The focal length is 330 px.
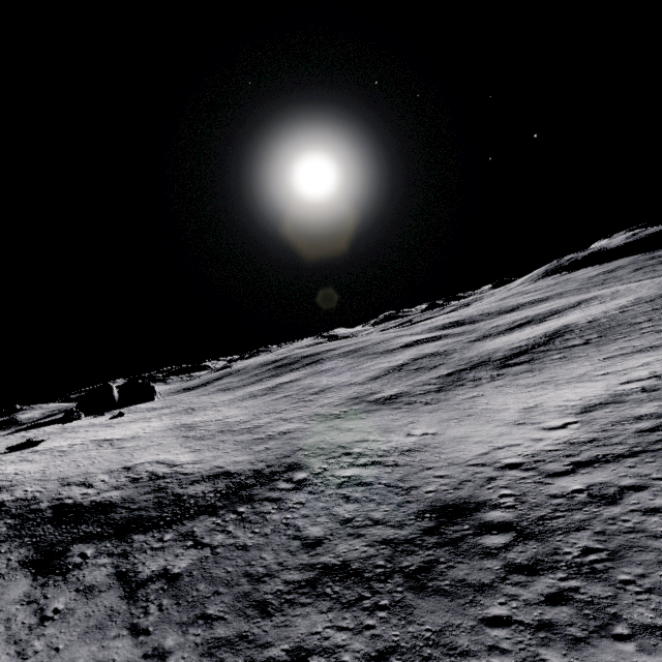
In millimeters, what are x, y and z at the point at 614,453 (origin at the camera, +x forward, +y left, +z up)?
(14938, -12814, -5532)

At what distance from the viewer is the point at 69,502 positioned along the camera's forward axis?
80.3 feet

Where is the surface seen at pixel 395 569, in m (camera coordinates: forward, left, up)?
(12.41, -2.42, -8.94)

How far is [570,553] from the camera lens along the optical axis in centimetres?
1067

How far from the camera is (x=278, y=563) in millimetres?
14570

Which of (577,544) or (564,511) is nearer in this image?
(577,544)

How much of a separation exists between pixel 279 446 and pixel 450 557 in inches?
747

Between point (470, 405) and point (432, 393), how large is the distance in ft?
22.2

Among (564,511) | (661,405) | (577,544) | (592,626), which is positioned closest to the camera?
(592,626)

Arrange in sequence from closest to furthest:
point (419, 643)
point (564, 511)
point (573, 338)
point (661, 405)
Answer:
point (419, 643)
point (564, 511)
point (661, 405)
point (573, 338)

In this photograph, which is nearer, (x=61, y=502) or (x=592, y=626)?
(x=592, y=626)

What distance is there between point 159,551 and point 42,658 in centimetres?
537

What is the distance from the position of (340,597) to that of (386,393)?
26.9 metres

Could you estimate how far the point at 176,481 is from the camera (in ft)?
84.6

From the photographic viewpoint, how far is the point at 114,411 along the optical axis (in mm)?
76438

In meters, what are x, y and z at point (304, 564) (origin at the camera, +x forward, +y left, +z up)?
(14.08, 1.12, -9.92)

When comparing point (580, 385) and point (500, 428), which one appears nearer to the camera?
point (500, 428)

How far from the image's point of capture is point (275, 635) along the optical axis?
1117 centimetres

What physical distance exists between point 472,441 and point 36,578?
984 inches

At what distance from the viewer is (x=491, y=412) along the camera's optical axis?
24297 mm

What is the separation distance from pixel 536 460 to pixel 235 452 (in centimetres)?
2351

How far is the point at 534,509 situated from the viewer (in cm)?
1310

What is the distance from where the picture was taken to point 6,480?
28.7 metres
